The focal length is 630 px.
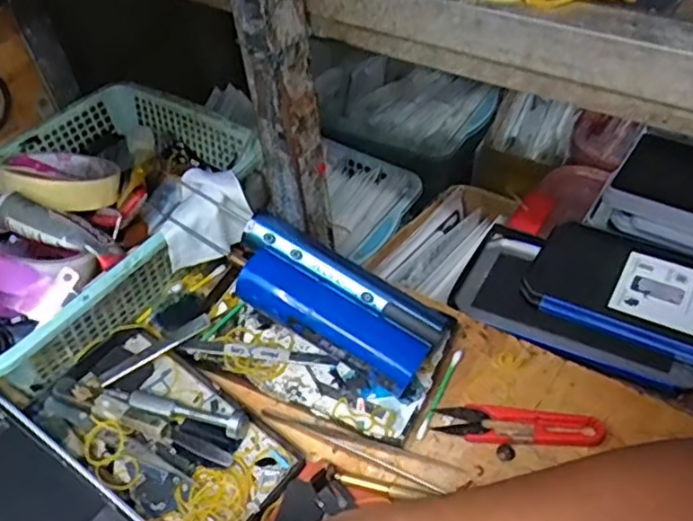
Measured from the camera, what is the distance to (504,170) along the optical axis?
2.307 feet

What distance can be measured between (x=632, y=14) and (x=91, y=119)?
0.451 metres

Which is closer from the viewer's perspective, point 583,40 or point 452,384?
point 583,40

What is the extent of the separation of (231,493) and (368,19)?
0.930ft

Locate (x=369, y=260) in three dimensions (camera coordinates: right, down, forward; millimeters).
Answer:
(23, 0, 633)

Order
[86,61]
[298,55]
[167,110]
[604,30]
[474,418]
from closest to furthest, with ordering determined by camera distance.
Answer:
[604,30] → [298,55] → [474,418] → [167,110] → [86,61]

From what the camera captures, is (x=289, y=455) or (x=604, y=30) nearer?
(x=604, y=30)

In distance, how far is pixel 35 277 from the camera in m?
0.421

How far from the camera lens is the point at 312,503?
366mm

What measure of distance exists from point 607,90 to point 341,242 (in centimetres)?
40.5

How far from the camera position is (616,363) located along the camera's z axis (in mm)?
430

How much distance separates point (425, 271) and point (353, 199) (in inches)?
5.46

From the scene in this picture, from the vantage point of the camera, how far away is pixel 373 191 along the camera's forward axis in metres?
0.701

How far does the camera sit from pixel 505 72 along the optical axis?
1.031 feet

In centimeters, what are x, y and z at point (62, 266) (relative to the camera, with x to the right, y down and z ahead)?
(-19.2, 0.4, 42.8)

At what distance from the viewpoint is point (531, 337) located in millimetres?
456

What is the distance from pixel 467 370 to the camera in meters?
0.430

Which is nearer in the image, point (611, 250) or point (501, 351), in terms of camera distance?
point (501, 351)

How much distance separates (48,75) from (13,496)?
1.091 ft

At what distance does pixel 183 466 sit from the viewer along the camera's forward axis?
1.275 ft

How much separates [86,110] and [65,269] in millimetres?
193

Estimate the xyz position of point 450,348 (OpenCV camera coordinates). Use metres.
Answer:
(0.072, 0.061, 0.442)

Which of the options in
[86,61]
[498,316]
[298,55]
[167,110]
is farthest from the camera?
[86,61]
